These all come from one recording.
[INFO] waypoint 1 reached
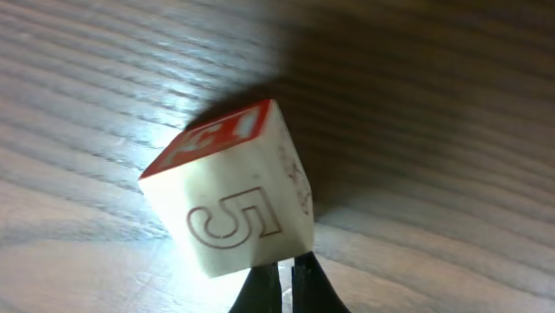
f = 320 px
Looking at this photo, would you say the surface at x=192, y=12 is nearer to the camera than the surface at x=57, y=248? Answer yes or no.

Yes.

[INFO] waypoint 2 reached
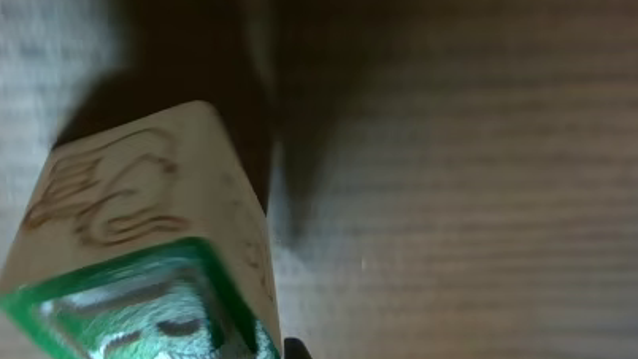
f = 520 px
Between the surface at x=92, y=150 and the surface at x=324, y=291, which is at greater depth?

The surface at x=324, y=291.

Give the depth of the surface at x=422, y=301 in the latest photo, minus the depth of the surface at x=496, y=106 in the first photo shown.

3.5 cm.

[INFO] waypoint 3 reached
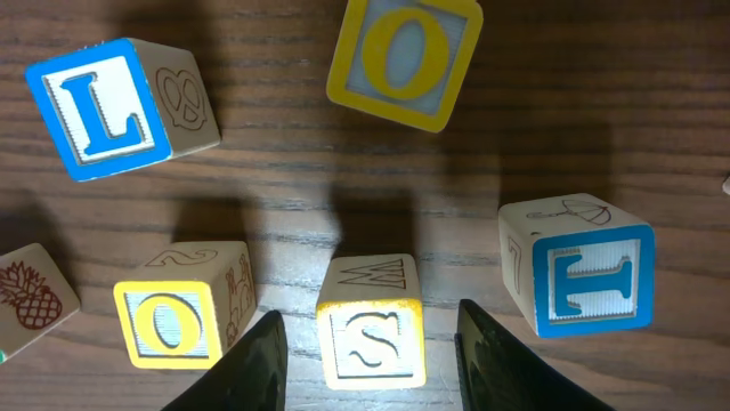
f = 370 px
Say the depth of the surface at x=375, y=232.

12.8 cm.

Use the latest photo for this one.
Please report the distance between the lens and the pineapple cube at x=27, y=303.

12.5 cm.

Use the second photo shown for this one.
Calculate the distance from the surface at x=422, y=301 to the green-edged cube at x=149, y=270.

7.5 cm.

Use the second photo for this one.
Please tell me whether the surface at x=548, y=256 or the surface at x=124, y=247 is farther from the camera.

The surface at x=548, y=256.

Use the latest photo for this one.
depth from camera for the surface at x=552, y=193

12.1 cm.

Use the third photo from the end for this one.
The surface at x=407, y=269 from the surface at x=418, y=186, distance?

3.3 cm.

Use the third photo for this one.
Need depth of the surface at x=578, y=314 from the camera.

9.9 cm.

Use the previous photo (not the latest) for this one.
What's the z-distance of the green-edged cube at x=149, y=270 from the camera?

6.4 cm.

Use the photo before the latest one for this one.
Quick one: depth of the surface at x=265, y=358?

7.7 cm.

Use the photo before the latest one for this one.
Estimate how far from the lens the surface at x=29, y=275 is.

6.4 cm.

